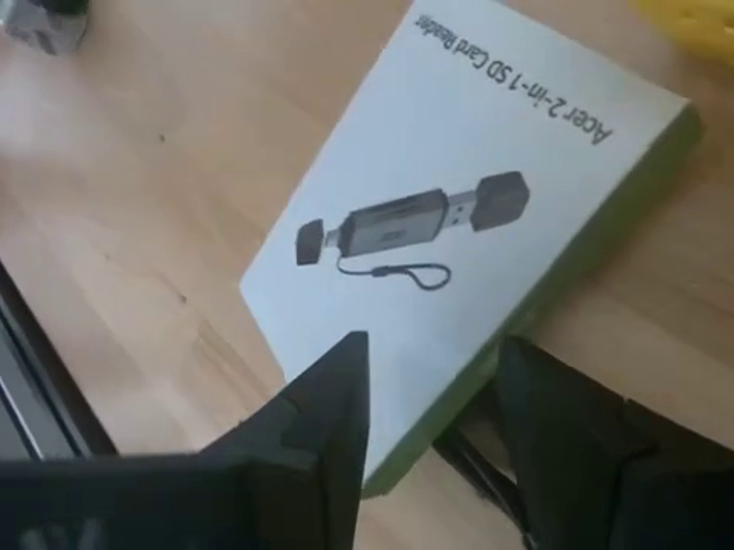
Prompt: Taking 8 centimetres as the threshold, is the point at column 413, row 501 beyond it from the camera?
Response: yes

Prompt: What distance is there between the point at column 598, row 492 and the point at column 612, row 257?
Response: roughly 6.5 centimetres

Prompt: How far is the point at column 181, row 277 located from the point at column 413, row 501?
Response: roughly 13.9 centimetres

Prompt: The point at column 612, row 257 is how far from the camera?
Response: roughly 11.5 centimetres

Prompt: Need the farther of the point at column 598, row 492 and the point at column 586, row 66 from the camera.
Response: the point at column 586, row 66

